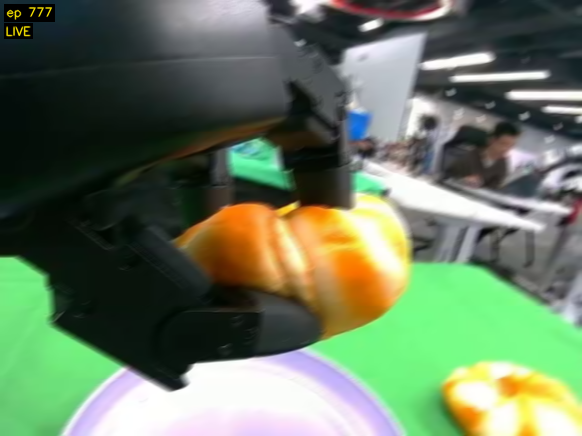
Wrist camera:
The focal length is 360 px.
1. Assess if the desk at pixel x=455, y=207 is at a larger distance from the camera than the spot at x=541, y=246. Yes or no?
no
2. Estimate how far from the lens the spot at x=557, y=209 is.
approximately 214.0cm
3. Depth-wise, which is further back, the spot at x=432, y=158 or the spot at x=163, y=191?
the spot at x=432, y=158
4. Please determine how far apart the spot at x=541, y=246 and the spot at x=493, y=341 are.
approximately 376.1cm
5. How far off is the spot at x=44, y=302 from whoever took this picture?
approximately 31.8cm
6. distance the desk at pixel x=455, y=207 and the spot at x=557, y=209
approximately 151.1cm
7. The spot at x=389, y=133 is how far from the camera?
approximately 123.6cm
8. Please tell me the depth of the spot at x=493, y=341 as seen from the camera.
approximately 42.9cm
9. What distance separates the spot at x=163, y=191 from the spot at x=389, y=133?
approximately 80.1cm
